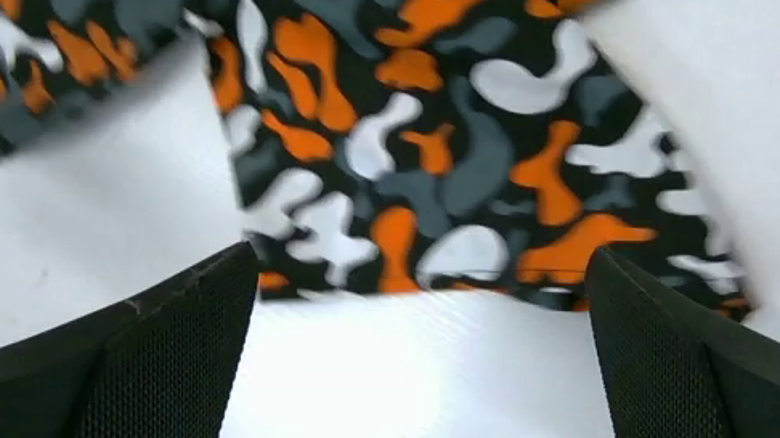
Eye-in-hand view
Q: Tell me how much farther the gripper must advance to line up with the shorts at (x=398, y=39).
A: 16.4 centimetres.
Q: Would the gripper have to move left or right to meet the shorts at (x=398, y=39)?
A: Left.
